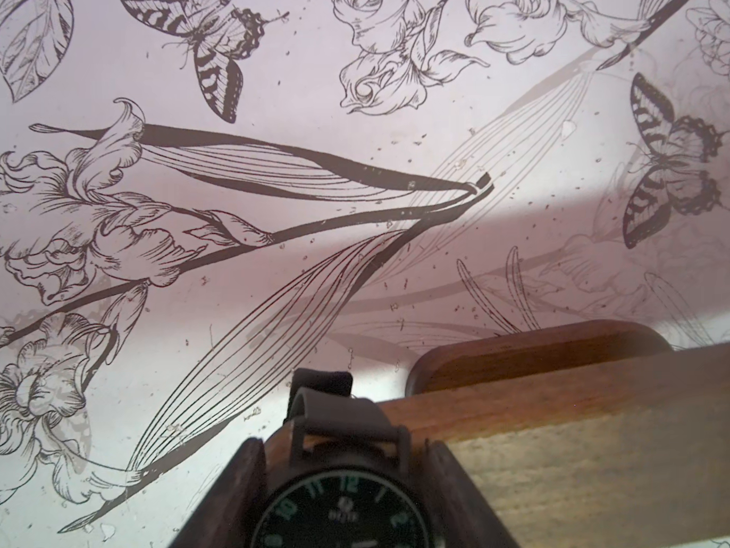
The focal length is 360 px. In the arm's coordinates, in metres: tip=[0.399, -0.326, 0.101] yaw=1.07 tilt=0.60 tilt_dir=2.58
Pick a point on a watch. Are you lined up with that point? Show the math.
Watch: pixel (340, 526)
Where the gripper would land if lowered vertically: (347, 460)
Error right in the image: about -0.003 m
Error up in the image: about -0.004 m
Image right, in the arm's axes = (cos(yaw), sin(yaw)) = (cos(1.07), sin(1.07)) = (0.480, 0.877)
Image up, in the arm's axes = (-sin(yaw), cos(yaw)) = (-0.877, 0.480)
Move = error right * image right + error up * image up = -0.003 * (0.480, 0.877) + (-0.004) * (-0.877, 0.480) = (0.002, -0.005) m
Target = tip + move = (0.399, -0.326) + (0.002, -0.005) = (0.401, -0.331) m
Distance to move = sqrt(0.002^2 + (-0.005)^2) = 0.005 m
Lined up (within 0.02 m)? 0.005 < 0.02, so yes
